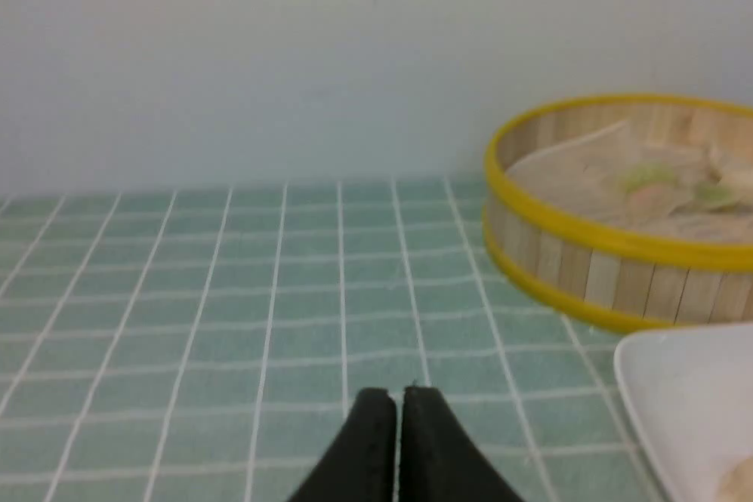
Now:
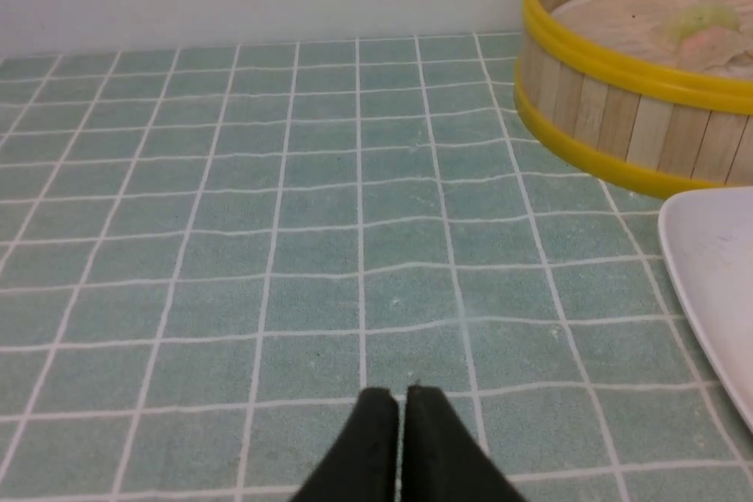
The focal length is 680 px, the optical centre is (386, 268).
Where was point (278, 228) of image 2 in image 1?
[267, 361]
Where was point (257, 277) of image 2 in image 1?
[248, 409]
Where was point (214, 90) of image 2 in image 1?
[208, 229]
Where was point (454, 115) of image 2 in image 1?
[429, 255]
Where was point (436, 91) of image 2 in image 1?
[413, 231]
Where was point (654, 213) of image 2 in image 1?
[611, 349]
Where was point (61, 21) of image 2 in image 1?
[69, 166]
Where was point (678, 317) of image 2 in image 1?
[637, 446]
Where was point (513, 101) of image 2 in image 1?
[483, 241]
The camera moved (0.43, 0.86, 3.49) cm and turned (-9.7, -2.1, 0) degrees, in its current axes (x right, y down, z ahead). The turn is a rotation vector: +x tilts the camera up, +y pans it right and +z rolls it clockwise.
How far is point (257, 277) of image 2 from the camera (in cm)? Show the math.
Match in image 1: (248, 409)
Lens distortion: small
Without the rotation = (248, 409) rotated by (9.7, 2.1, 0) degrees = (276, 291)
Parallax in x = 276 - 257 = 19 px
Pixels from centre = 276 - 386 = -110 px
Depth = (focal length * move right - pixels from centre * move ahead) / parallax = (680 * 0.43 - (-110) * 3.49) / 19 = (292.4 - (-383.9)) / 19 = 676.3 / 19 = 35.6 cm
